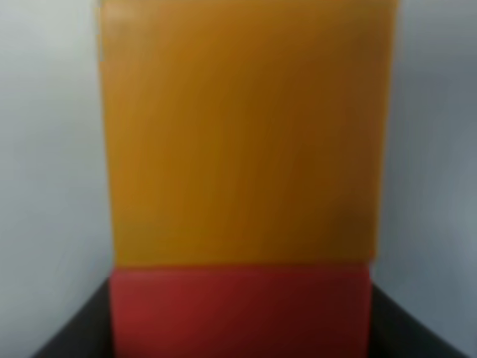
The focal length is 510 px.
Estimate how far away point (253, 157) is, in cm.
8.9
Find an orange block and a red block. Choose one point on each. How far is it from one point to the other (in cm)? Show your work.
Orange block: pixel (245, 122), depth ≈ 8.8 cm
Red block: pixel (241, 307), depth ≈ 9.3 cm
Difference across the image ≈ 3.3 cm
Depth difference = 9.3 − 8.8 = 0.5 cm
Distance = √(difference across the image² + depth difference²) = √(3.3² + 0.5²) = 3.3 cm
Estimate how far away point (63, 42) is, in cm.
11.0
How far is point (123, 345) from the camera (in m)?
0.096
